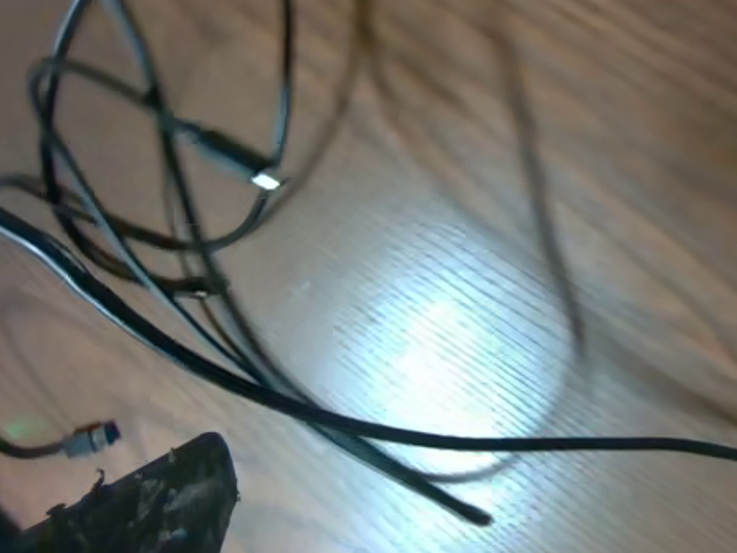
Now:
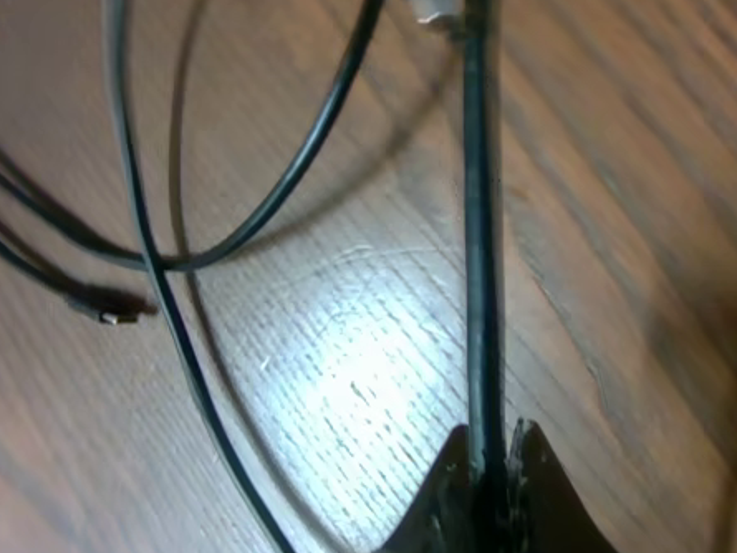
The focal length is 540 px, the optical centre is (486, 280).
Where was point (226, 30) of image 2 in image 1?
[211, 70]
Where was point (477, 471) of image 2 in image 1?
on the gripper
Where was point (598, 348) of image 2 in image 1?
[506, 192]
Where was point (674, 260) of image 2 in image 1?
[532, 117]
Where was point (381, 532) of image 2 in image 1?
[414, 369]
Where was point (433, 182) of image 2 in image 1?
[371, 122]
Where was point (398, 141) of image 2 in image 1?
[341, 103]
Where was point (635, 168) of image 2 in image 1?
[489, 65]
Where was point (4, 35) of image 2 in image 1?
[75, 127]
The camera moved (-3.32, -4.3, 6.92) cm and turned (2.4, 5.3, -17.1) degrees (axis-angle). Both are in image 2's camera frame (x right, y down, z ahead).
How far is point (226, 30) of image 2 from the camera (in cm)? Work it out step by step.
Match in image 1: (211, 70)
Lens distortion: small
With the camera's turn undone = (211, 70) rotated by (-2.4, -5.3, 17.1) degrees = (226, 6)
Disparity in y = 6 − 30 = -24 px
Pixels from centre = 6 − 280 = -274 px
Depth = (focal length × move down − pixels from centre × move ahead) ÷ disparity = (540 × (-4.3) − (-274) × 6.92) ÷ (-24) = (-2322 − (-1896.08)) ÷ (-24) = -425.92 ÷ (-24) = 17.7 cm
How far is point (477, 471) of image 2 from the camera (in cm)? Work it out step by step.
Match in image 1: it moves with the camera, so can't triangulate
Depth by eye ≈ 7.5 cm
